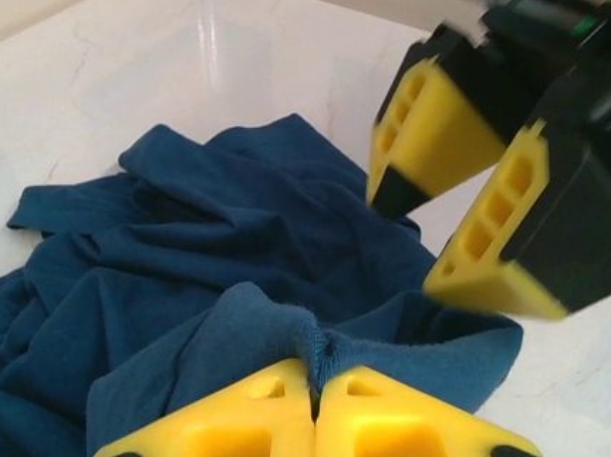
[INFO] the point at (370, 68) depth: 0.60 m.
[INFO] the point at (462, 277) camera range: 0.17 m.
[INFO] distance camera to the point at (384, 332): 0.23 m.
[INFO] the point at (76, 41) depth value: 0.62 m.
